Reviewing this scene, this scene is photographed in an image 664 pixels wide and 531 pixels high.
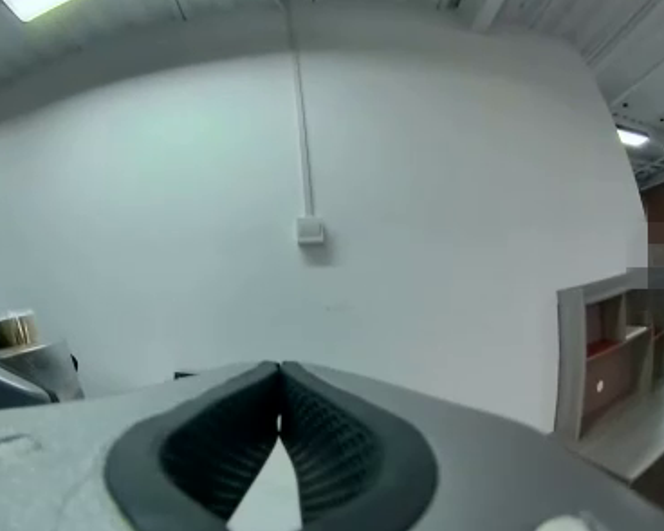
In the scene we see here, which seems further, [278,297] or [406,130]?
[406,130]

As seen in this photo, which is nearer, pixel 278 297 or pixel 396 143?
pixel 278 297

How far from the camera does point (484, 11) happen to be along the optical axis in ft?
3.352

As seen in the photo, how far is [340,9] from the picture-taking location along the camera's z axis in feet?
3.508

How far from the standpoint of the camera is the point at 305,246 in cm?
92.7

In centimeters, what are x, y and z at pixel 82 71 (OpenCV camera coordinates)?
(-135.6, -105.7, 87.8)

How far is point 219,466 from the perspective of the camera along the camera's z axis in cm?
7.0

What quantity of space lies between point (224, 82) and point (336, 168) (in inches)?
25.38

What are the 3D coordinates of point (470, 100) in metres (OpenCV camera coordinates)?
(0.665, -0.729, 1.083)

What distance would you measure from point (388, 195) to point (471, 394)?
0.789 metres

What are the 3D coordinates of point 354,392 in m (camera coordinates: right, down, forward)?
(0.008, 0.043, 0.090)

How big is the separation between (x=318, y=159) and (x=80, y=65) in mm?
1534

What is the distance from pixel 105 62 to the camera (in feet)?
2.946

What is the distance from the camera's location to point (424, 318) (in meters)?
0.954

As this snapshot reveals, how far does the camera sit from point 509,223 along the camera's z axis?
103.6 centimetres

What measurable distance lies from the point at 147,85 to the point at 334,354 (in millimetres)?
1417

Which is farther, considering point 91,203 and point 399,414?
point 91,203

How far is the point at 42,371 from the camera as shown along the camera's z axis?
11.1cm

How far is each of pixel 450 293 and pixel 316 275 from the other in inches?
18.99

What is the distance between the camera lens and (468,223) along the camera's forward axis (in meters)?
1.010

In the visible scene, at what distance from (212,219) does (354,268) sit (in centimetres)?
53.4
